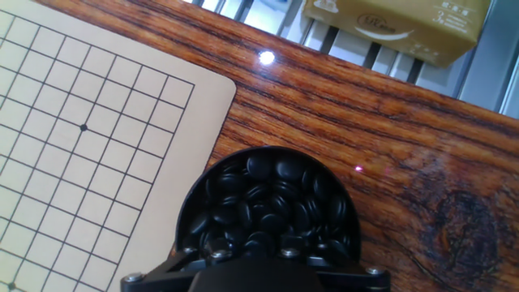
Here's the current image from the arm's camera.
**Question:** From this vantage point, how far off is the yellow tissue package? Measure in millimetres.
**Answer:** 275 mm

